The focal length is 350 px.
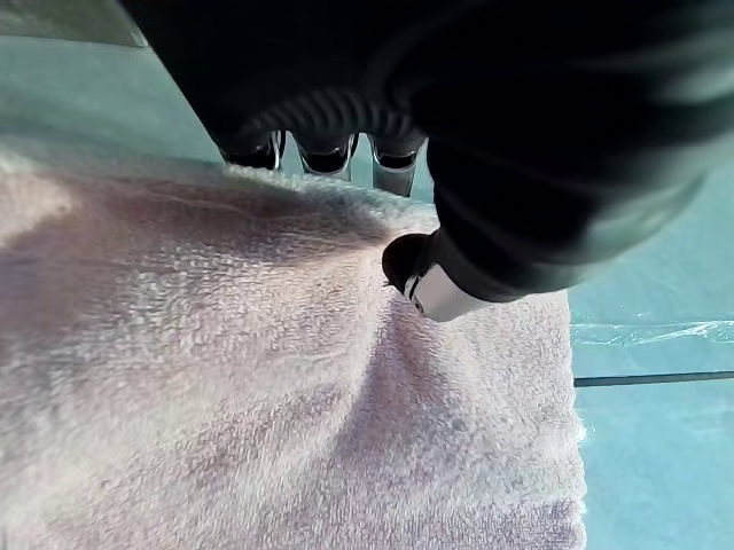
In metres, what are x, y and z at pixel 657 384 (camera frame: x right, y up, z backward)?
(0.221, -0.076, -0.270)

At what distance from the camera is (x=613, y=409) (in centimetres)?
25.5

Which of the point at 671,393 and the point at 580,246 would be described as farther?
the point at 671,393

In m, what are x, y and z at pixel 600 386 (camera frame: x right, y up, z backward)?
(0.165, -0.073, -0.254)

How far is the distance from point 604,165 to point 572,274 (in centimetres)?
2.3

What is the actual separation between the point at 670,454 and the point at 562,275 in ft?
1.017

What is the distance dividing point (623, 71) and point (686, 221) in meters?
0.354

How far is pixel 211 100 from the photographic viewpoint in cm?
7.6

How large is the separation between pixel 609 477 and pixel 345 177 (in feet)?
0.923

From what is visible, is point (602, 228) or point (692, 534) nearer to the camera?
point (602, 228)

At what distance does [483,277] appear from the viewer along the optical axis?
0.240 ft

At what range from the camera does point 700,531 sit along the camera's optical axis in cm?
26.6

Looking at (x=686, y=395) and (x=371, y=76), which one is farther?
(x=686, y=395)

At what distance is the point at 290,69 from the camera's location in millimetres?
62

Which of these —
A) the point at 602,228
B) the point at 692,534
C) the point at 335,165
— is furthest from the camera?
the point at 692,534

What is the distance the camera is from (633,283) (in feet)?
0.908

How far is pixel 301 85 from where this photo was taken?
0.066 m

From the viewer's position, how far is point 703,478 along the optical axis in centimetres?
27.1

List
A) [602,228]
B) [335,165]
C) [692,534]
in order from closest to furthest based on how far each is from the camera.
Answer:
[602,228] < [335,165] < [692,534]

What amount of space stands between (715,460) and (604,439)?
11.7cm

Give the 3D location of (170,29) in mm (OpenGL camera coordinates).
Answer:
(-35, 44, -58)

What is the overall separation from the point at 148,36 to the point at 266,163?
62 mm

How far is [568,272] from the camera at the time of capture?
0.062 m
